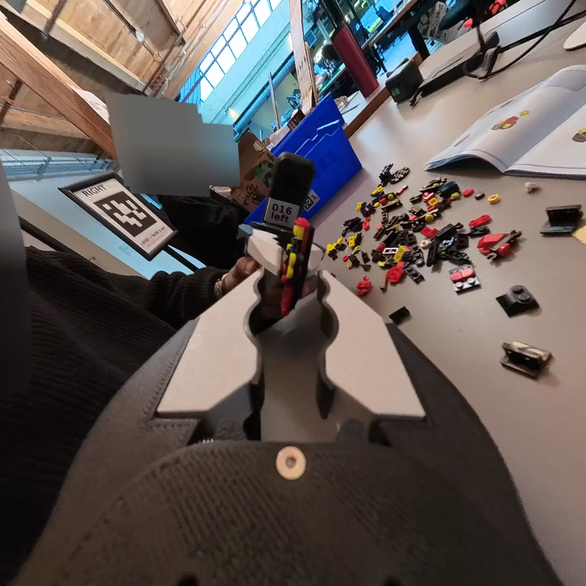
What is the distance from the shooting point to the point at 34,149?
3.587m

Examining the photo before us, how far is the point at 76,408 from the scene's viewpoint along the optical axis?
19.9cm

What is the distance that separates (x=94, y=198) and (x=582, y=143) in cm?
107.4

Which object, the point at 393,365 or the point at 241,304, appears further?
the point at 241,304

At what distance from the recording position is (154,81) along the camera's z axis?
4.688 meters

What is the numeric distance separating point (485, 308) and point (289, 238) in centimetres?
18.3

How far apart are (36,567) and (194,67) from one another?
6.802 meters

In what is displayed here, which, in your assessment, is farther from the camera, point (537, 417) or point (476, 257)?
point (476, 257)

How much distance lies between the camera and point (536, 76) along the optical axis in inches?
11.64

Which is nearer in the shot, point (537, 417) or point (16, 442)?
point (537, 417)

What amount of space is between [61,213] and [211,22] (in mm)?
4310

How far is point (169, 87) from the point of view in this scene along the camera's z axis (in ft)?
16.106

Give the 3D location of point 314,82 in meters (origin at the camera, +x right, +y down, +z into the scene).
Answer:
(0.094, -0.907, 1.058)

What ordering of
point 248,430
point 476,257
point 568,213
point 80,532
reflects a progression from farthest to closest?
point 248,430, point 476,257, point 568,213, point 80,532

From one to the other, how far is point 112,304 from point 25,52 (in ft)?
7.231

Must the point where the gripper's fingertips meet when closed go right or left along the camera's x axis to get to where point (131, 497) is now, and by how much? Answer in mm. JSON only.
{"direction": "left", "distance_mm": 30}

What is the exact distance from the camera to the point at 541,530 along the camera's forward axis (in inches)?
3.96

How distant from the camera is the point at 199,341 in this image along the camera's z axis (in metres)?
0.084

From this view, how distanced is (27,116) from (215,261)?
4.238 meters

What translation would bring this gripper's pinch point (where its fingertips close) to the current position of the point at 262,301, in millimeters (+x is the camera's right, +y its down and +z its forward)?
(-35, 24, 130)

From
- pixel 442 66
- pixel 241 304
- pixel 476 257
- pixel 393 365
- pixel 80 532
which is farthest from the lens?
pixel 442 66

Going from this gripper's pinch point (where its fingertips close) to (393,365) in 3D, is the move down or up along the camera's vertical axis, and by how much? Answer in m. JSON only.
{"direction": "down", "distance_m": 0.037}

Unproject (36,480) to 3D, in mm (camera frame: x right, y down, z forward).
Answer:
(-169, 124, 162)

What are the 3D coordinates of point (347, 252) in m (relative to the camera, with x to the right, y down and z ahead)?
(0.078, -0.058, 0.355)

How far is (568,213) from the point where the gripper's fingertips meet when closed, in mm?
186

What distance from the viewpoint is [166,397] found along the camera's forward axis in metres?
0.066

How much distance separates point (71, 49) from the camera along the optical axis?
3.101 meters
